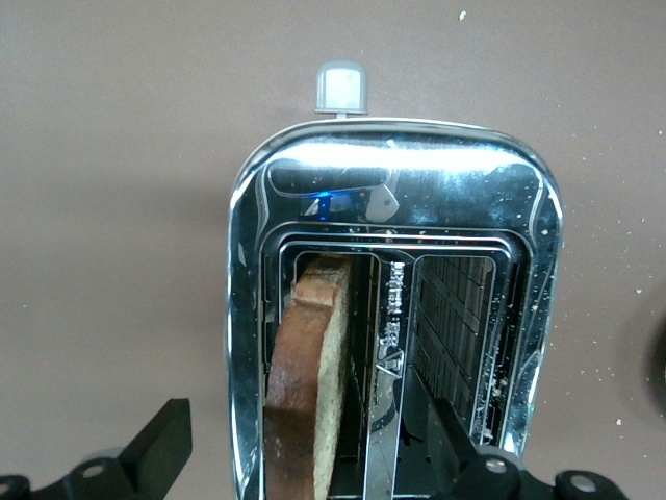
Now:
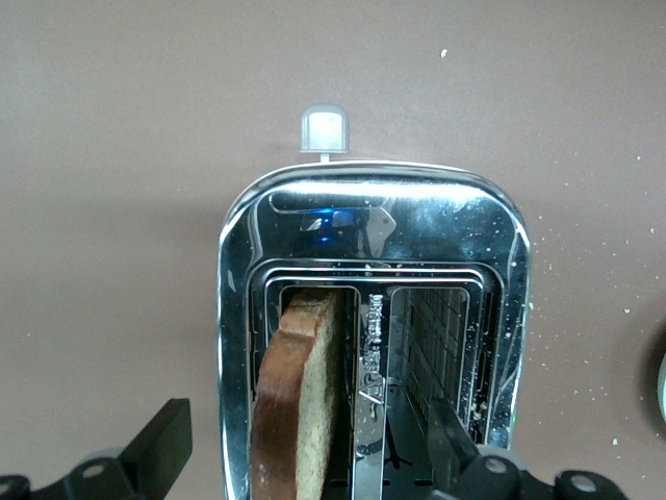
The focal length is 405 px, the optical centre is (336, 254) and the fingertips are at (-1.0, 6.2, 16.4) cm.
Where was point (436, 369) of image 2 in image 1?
[449, 345]
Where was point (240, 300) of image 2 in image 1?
[253, 266]
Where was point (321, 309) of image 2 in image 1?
[338, 278]
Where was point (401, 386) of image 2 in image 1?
[408, 363]
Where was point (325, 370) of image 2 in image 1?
[339, 342]
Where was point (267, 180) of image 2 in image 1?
[280, 139]
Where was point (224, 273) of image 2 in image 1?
[235, 237]
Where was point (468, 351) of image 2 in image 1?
[492, 324]
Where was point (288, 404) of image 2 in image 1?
[307, 375]
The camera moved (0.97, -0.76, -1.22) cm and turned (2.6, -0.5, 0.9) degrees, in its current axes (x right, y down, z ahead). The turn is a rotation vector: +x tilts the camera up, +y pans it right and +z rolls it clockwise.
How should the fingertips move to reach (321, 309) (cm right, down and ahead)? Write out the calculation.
Same point in image 1: (338, 278)
Lens distortion: small
Corrected for the turn = (338, 278) rotated by (-2.6, 0.5, -0.9) degrees = (342, 296)
Shift in x = 342 - 321 = 21 px
Pixels from centre = 342 - 336 = 6 px
Depth = (focal length * move right - pixels from centre * move ahead) / shift = (405 * 0.97 - 6 * (-1.22)) / 21 = (392.85 - (-7.32)) / 21 = 400.17 / 21 = 19.1 cm
Right of the camera = (x - centre x) * depth / focal length = (321 - 336) * 19.1 / 405 = -0.7 cm
Down from the camera = (y - centre y) * depth / focal length = (309 - 254) * 19.1 / 405 = 2.6 cm
From the fingertips = (right, down, depth) - fingertips = (-0.7, 2.6, 19.1) - (-1.0, 6.2, 16.4) = (0.3, -3.6, 2.7) cm
Would closing now pinch that exact spot? no
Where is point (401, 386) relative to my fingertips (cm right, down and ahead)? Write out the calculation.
Same point in image 1: (408, 363)
Lens distortion: small
Corrected for the turn = (408, 363) rotated by (-2.6, 0.5, -0.9) degrees = (415, 382)
Shift in x = 415 - 401 = 14 px
Pixels from centre = 415 - 336 = 79 px
Depth = (focal length * move right - pixels from centre * move ahead) / shift = (405 * 0.97 - 79 * (-1.22)) / 14 = (392.85 - (-96.38)) / 14 = 489.23 / 14 = 34.9 cm
Right of the camera = (x - centre x) * depth / focal length = (401 - 336) * 34.9 / 405 = 5.6 cm
Down from the camera = (y - centre y) * depth / focal length = (386 - 254) * 34.9 / 405 = 11.4 cm
From the fingertips = (right, down, depth) - fingertips = (5.6, 11.4, 34.9) - (-1.0, 6.2, 16.4) = (6.6, 5.2, 18.5) cm
Would closing now pinch that exact spot? no
